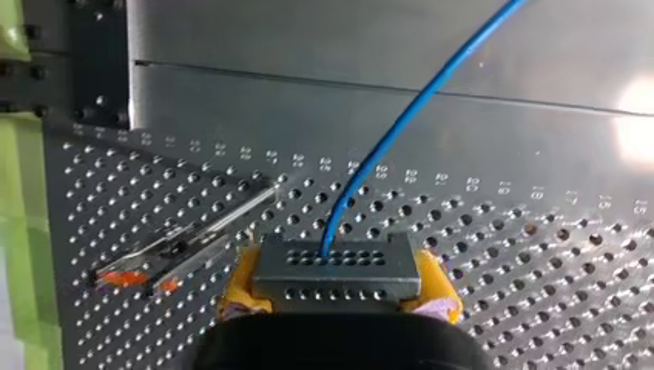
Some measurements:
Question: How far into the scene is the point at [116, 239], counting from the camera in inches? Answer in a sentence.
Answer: In camera coordinates, the point at [116, 239] has a depth of 15.1 inches.

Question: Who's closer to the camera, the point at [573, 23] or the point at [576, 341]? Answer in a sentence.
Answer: Out of the point at [573, 23] and the point at [576, 341], closest to the camera is the point at [573, 23].

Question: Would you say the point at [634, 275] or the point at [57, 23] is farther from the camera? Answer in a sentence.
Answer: Seen from the camera, of the point at [634, 275] and the point at [57, 23] the further one is the point at [57, 23].

